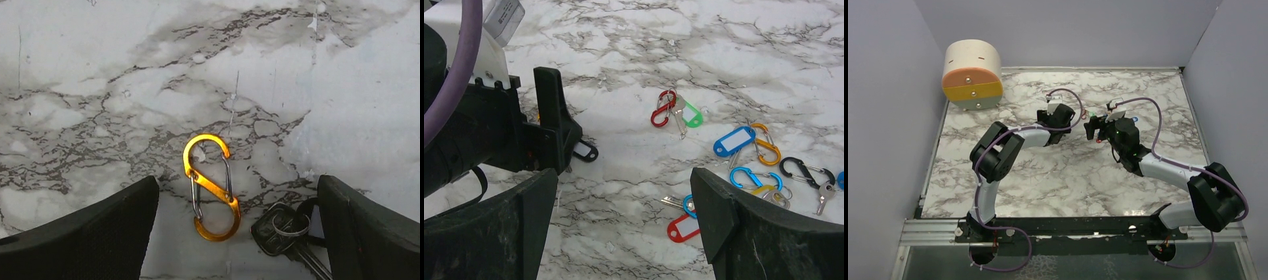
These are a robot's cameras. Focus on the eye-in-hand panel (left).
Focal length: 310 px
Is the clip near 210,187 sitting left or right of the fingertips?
left
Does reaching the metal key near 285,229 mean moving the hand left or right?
right
